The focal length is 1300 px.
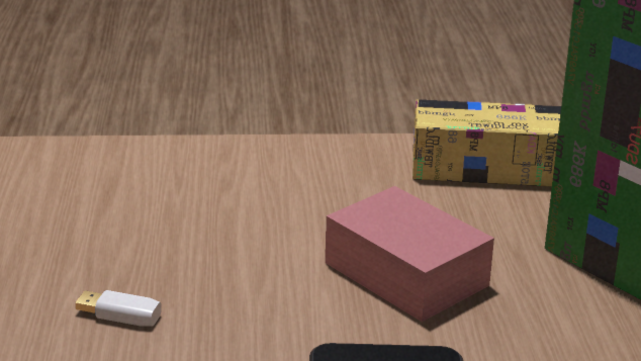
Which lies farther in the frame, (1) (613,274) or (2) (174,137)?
(2) (174,137)

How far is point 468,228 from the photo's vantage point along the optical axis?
700mm

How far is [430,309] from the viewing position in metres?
0.676

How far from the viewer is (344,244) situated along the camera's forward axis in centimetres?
70.4

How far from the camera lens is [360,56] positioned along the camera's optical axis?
2.779 meters

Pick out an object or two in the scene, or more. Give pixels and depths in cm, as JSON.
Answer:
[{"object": "block", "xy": [408, 252], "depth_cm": 67.7}, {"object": "USB stick", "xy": [120, 307], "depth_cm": 66.2}]

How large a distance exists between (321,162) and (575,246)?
0.183 meters

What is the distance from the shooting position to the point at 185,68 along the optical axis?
2704mm

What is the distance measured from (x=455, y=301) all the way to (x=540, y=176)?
0.146 metres

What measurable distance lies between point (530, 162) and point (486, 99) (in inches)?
71.61

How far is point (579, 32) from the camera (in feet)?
2.204

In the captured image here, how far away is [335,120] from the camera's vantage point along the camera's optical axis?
2.499m

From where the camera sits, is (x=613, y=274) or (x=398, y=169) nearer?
(x=613, y=274)

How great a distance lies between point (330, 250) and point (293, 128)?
1.755 meters

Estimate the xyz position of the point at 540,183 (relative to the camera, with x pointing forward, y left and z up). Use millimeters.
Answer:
(804, -136, -2)

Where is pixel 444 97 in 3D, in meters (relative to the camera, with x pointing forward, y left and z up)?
(2.603, -0.248, 0.166)

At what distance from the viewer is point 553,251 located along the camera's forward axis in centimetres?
73.5
